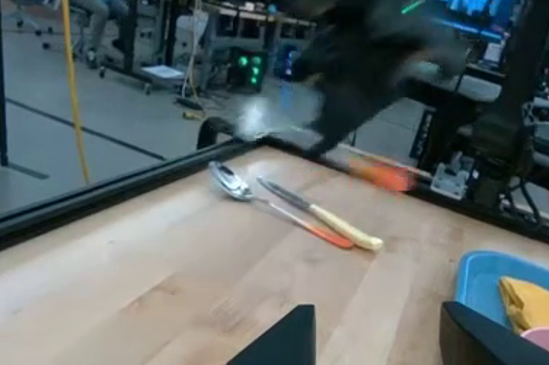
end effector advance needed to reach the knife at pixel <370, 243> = 40 cm.
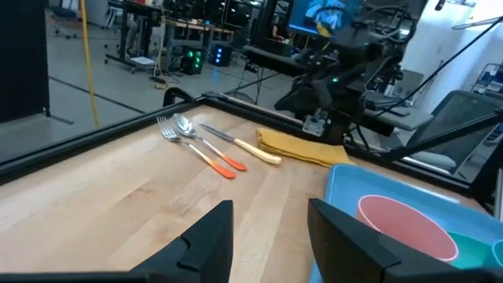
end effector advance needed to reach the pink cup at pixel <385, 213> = 16 cm.
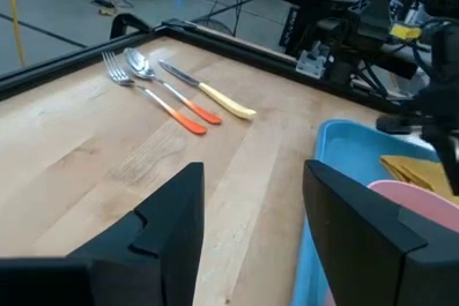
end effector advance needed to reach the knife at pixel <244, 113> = 40 cm.
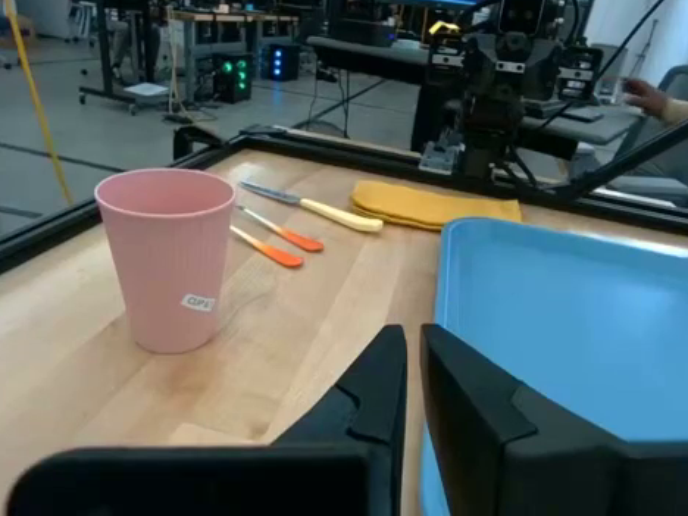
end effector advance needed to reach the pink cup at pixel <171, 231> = 17 cm.
